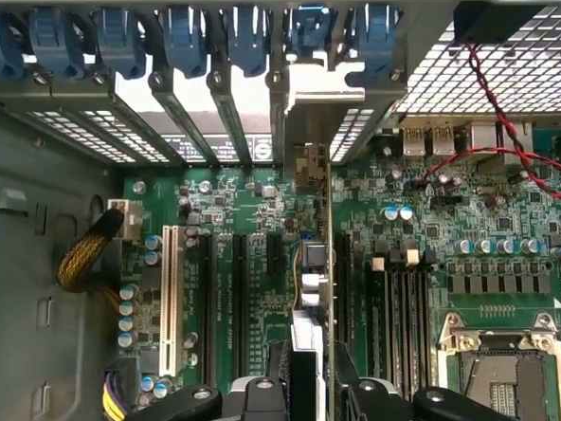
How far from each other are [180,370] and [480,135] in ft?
0.728

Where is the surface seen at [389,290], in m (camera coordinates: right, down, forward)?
(0.066, 0.048, 0.224)

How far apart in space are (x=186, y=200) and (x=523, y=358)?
8.83 inches

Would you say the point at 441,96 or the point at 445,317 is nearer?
the point at 441,96

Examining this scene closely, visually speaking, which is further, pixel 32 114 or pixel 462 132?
pixel 462 132

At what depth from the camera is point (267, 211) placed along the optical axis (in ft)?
0.768

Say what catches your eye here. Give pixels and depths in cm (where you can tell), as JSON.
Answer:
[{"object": "gpu", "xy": [314, 265]}, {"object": "motherboard", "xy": [422, 210], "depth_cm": 23.5}]

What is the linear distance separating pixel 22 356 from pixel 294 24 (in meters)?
0.168

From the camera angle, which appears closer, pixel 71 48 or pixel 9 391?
pixel 71 48

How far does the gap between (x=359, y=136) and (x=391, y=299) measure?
0.105m

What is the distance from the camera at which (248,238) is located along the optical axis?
0.231 m

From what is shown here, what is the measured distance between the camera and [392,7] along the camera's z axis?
113 mm

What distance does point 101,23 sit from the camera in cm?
11.4

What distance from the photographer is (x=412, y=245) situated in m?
0.229

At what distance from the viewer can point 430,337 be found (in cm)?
22.5

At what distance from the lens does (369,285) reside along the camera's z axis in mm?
228

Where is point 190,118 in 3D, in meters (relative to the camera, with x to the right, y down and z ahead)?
(-0.038, -0.039, 0.155)

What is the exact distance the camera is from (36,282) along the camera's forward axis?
0.532ft
